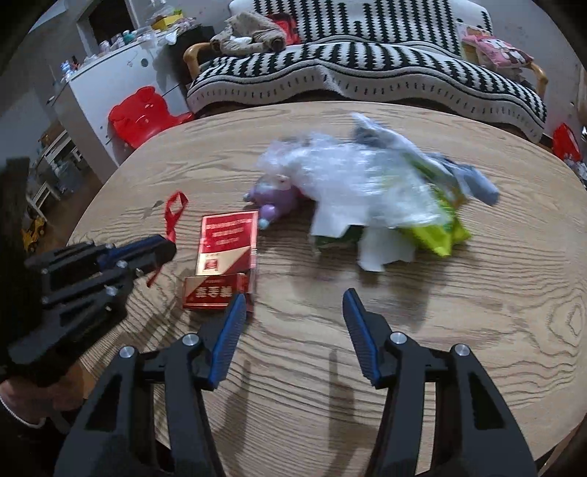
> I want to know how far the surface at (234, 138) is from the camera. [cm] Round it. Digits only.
34
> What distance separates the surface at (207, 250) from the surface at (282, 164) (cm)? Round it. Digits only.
9
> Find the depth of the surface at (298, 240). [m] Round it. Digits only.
0.20
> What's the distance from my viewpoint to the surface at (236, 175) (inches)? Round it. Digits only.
11
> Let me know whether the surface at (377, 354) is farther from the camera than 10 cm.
No
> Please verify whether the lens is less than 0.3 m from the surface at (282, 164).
Yes
